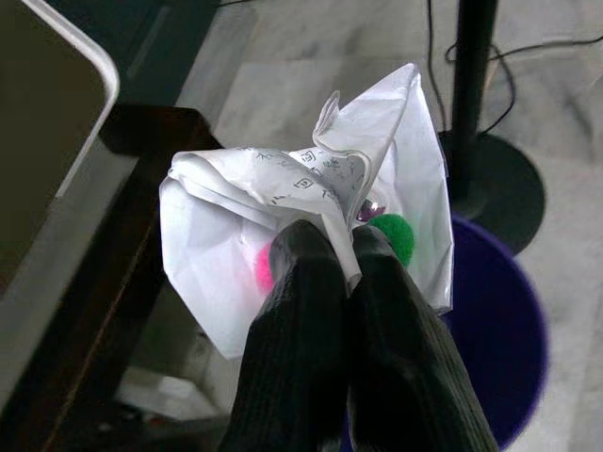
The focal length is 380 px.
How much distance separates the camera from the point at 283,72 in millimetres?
963

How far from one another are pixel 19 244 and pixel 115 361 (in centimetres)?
16.4

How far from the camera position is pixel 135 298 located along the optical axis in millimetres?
373

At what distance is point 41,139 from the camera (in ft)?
0.827

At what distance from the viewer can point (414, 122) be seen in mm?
129

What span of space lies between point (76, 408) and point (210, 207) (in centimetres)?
31.9

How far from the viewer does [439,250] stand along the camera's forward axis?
12.5 centimetres

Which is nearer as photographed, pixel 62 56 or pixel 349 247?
pixel 349 247

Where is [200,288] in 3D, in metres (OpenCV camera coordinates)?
(-0.030, 0.019, 0.116)

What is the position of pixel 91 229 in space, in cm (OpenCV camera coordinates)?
(-20.2, 0.3, 37.7)

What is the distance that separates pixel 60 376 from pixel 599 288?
0.744 m

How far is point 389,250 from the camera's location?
0.080 meters

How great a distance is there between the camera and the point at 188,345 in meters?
0.794

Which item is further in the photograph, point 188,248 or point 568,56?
point 568,56

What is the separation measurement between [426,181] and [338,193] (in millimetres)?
36

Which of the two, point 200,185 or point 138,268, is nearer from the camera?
point 200,185

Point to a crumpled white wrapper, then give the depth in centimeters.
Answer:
(311, 202), 9.6 centimeters

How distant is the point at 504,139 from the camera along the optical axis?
72.9 cm
